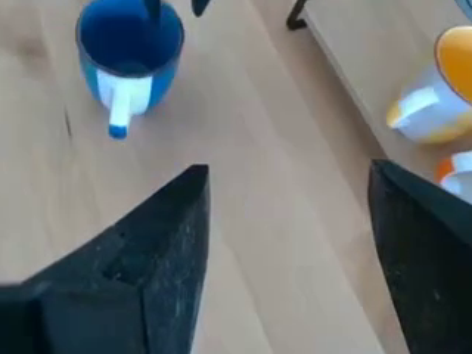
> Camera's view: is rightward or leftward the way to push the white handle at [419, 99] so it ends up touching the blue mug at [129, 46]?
leftward
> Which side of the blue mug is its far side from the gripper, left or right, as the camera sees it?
left
